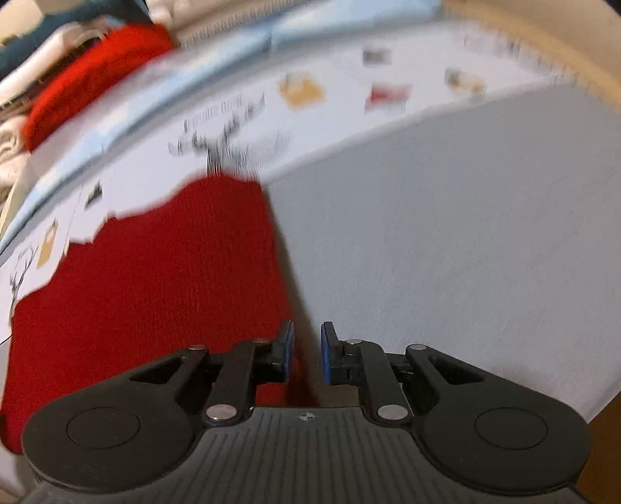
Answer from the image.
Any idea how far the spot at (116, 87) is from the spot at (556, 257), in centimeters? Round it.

99

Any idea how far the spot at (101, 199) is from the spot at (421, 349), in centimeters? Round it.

57

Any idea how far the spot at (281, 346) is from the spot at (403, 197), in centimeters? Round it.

21

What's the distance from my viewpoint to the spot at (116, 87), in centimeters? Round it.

58

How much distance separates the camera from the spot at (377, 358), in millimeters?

85

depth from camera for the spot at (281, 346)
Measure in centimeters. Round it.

10

